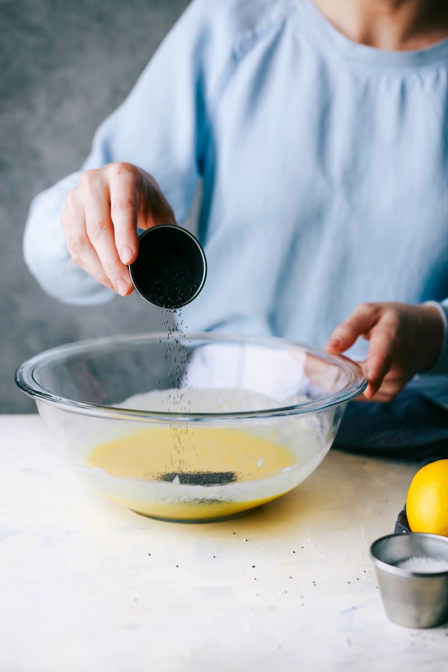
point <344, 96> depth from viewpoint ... 35.8 inches.
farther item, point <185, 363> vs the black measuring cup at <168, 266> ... Point <185, 363>.
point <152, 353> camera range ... 31.6 inches.
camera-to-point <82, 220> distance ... 26.9 inches.
